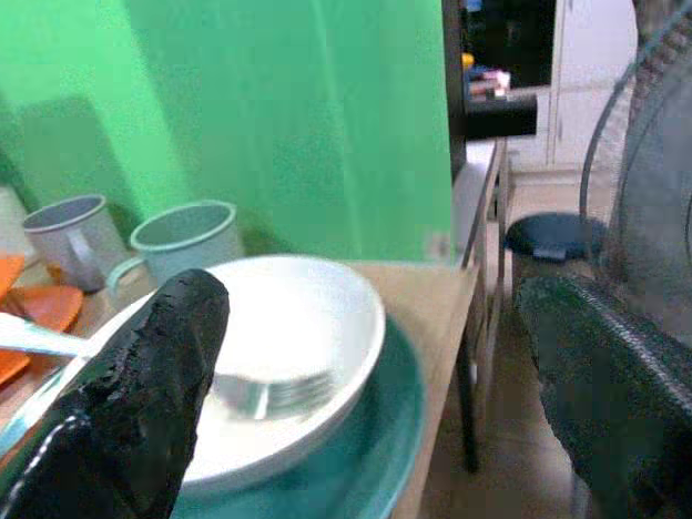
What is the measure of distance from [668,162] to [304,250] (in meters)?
0.356

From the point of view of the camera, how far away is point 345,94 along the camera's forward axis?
1.089 feet

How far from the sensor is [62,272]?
419 millimetres

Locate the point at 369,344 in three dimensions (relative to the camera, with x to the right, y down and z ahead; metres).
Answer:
(0.011, 0.039, 0.209)

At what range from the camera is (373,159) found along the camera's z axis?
0.349 metres

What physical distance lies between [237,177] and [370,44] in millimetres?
170

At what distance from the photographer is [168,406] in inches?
2.69

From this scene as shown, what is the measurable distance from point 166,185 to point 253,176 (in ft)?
0.342

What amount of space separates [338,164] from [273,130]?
0.062m

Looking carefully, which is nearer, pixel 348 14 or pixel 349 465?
pixel 349 465

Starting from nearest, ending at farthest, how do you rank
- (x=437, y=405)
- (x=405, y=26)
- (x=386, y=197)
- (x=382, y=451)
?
(x=382, y=451) < (x=437, y=405) < (x=405, y=26) < (x=386, y=197)

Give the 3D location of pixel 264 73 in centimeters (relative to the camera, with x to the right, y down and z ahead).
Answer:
(-6.4, -14.5, 34.8)

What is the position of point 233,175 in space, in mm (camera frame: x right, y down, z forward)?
(-103, -76, 407)

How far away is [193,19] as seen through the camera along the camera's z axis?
35.0 cm

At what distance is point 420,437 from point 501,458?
81.7cm

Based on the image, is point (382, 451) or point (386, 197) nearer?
point (382, 451)

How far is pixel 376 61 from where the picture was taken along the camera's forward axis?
1.023 ft

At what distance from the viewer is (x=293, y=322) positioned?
0.278 m

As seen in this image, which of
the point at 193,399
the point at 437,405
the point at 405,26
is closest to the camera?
the point at 193,399

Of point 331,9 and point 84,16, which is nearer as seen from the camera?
point 331,9

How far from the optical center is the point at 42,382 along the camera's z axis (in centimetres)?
32.8

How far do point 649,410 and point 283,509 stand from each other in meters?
0.182

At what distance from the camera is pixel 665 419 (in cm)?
5.9
